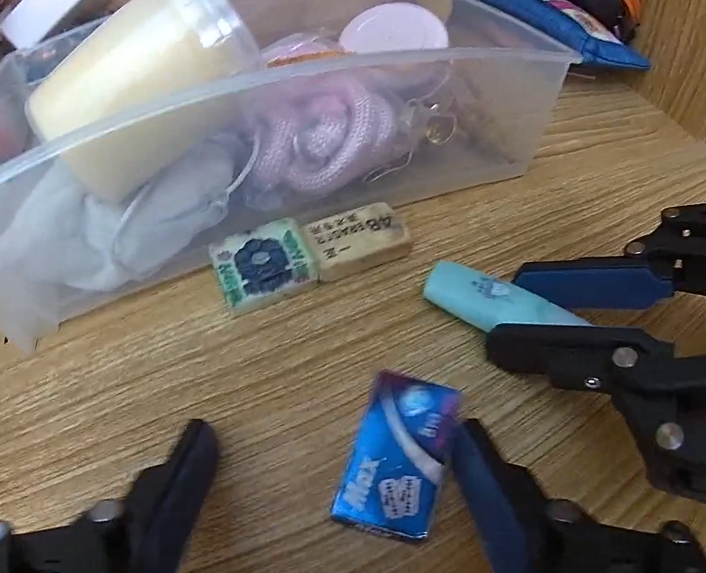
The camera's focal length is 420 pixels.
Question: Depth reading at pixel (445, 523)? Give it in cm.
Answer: 10.6

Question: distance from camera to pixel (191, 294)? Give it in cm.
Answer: 15.3

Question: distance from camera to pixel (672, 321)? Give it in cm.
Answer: 15.5

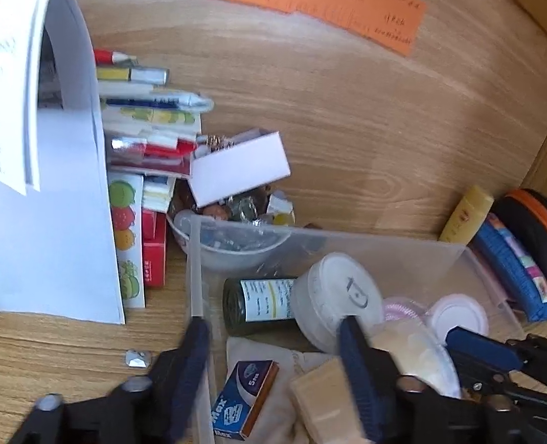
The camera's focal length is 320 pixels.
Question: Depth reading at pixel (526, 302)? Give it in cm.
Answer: 28.0

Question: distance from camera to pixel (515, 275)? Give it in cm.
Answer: 30.3

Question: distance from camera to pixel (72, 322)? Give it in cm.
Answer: 18.8

